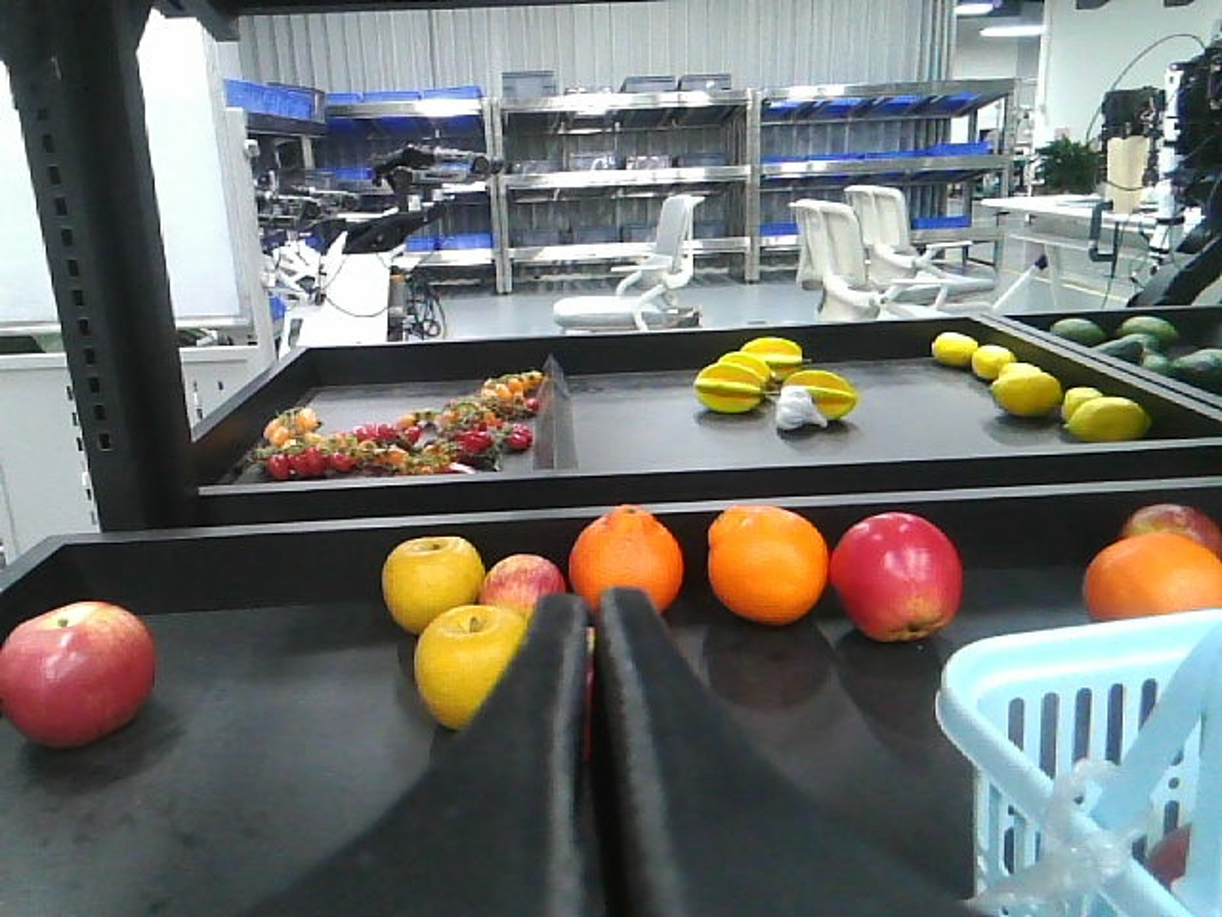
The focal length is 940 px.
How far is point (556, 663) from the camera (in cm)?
9.6
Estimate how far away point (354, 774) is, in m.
0.580
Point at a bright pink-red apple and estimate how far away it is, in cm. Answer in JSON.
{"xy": [898, 575], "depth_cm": 68.4}
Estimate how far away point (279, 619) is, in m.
0.783
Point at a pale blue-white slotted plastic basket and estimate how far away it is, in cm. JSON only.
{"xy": [1070, 746], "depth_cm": 42.3}
